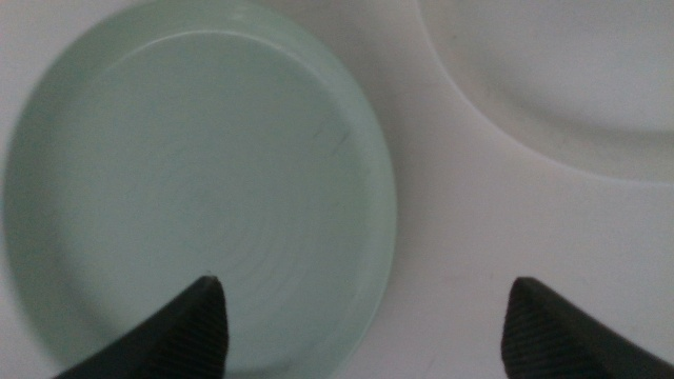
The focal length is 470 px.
Report the depth value at point <601, 79>. Give it in inches. Answer in a sentence. The distance between the lens and point <601, 79> is 8 in.
Judging from the image, how far is point <146, 234> from the white bowl @ <569, 74> in inches? Answer in a sentence. distance from point <146, 234> to the white bowl @ <569, 74> is roughly 8 in
what depth is the green bowl @ <200, 190> at
Give it in inches. Answer in a sentence. From the lens, the green bowl @ <200, 190> is about 9 in away.
Work out how far the white bowl @ <569, 74> is from the camera's viewpoint. Give it in inches. Answer in a sentence. Along the camera's viewing axis, the white bowl @ <569, 74> is 8 in out.
Can you tell how far point <499, 105> is from the camera in inches? Answer in a sentence. Point <499, 105> lies at roughly 8 in from the camera.
How far are the green bowl @ <200, 190> and point <75, 38> from each other in inches? Answer in a sentence. Point <75, 38> lies at a distance from the green bowl @ <200, 190> of about 4 in.
What's the distance from my viewpoint to point <75, 38> in inches? Answer in a sentence. Point <75, 38> appears at a camera distance of 9 in.
